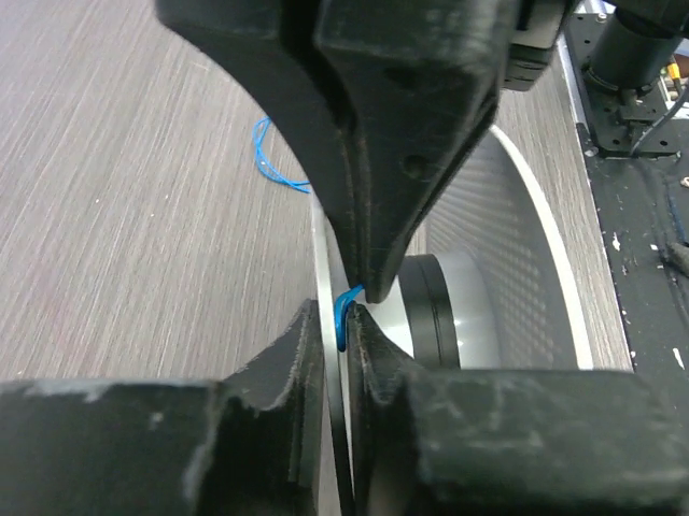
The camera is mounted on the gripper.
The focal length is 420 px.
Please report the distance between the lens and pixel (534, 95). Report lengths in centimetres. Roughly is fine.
42 centimetres
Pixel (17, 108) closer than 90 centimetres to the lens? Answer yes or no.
yes
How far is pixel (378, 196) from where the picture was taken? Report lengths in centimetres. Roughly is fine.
10 centimetres
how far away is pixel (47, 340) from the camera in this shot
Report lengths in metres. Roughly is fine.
0.32 metres
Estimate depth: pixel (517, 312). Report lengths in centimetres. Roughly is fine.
15 centimetres
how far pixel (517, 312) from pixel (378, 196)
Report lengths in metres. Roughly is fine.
0.07 metres
